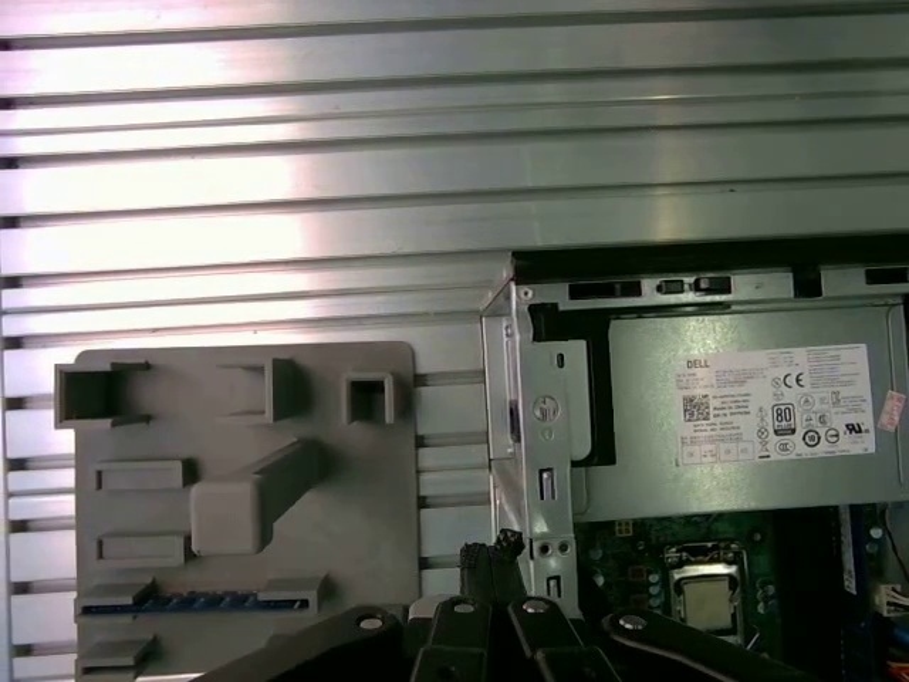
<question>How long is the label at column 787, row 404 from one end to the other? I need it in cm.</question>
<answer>I'd guess 7.5 centimeters.</answer>
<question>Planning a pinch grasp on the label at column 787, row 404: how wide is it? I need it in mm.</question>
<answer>Close to 42 millimeters.</answer>
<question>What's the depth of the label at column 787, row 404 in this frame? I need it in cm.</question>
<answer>The depth is 21.4 centimeters.</answer>
